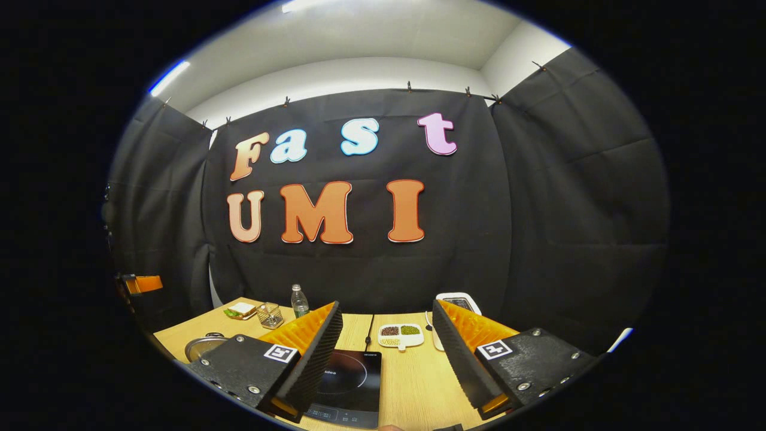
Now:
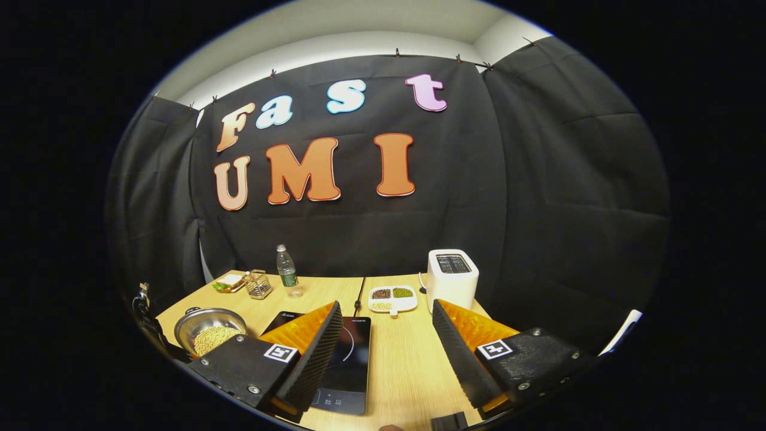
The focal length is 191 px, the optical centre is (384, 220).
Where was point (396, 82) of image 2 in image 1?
[408, 123]
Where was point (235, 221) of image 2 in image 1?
[247, 252]
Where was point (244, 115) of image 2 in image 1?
[258, 145]
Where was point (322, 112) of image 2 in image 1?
[336, 153]
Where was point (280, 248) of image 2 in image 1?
[295, 287]
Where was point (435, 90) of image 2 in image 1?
[446, 130]
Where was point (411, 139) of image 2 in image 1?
[422, 186]
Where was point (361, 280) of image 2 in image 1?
[370, 317]
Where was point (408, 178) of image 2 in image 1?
[418, 224]
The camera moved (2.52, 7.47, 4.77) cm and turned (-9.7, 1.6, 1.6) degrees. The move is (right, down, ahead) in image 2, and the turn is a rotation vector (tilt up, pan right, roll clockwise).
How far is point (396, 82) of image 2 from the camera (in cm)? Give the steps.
Same point in image 1: (408, 123)
Lens distortion: too large to triangulate
Depth by eye ~ 69.4 cm
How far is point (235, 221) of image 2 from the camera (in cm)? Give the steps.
Same point in image 1: (247, 252)
Lens distortion: too large to triangulate
Depth by eye ~ 77.9 cm
